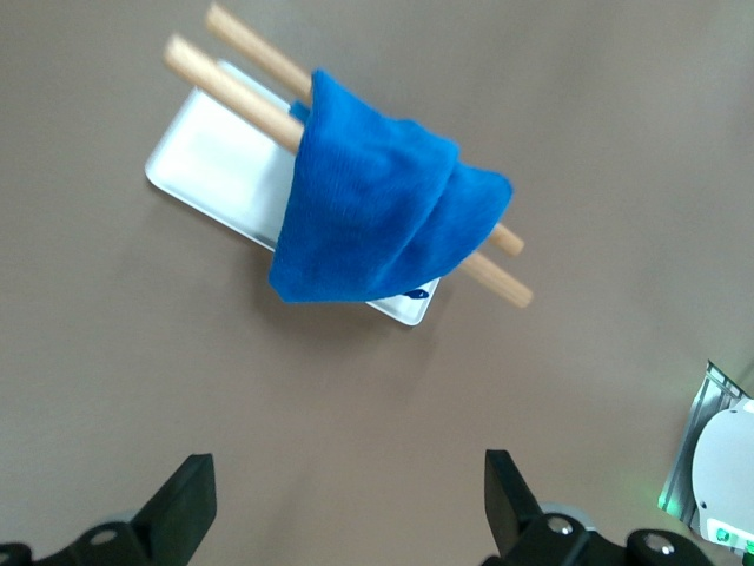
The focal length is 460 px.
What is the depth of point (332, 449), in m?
0.36
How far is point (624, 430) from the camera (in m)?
0.51
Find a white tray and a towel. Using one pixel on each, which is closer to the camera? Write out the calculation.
White tray: pixel (213, 159), depth ≈ 32.9 cm
Towel: pixel (385, 212), depth ≈ 23.3 cm
Compare the depths: 23.3 < 32.9
Answer: towel
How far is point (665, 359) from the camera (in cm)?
54.1
